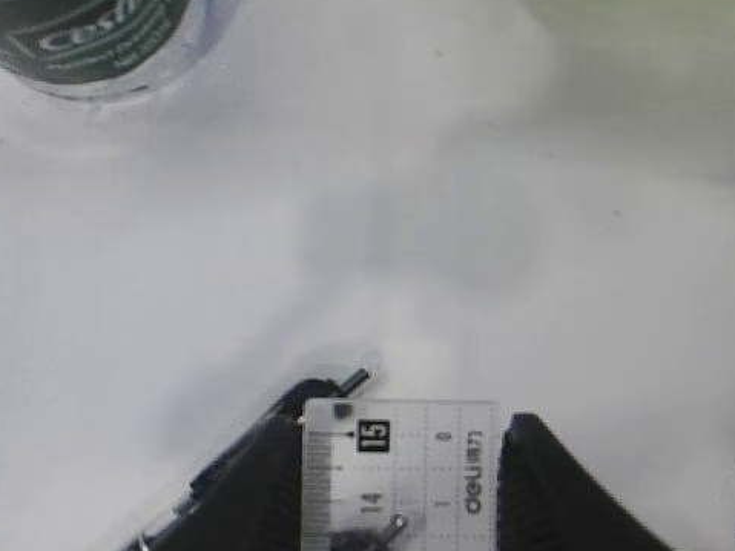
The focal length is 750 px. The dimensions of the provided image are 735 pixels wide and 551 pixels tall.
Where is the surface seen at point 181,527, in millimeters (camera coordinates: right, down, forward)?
(-21, 28, 85)

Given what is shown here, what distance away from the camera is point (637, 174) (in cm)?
22.6

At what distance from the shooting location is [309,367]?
0.220 metres

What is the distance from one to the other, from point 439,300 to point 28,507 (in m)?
0.130

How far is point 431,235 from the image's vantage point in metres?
0.223

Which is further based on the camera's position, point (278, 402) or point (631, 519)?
point (278, 402)

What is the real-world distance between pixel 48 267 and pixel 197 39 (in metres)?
0.077

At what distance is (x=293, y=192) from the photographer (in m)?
0.222

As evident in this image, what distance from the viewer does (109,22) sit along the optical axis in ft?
0.537

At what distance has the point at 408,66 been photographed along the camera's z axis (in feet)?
0.736

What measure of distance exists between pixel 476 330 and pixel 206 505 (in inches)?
5.61

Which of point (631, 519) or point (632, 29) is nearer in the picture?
point (631, 519)

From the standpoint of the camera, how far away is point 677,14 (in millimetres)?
227

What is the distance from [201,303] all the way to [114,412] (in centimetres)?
3.9

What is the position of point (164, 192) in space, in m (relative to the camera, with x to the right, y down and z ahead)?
(-0.058, -0.024, 0.221)

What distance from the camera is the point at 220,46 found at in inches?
8.78
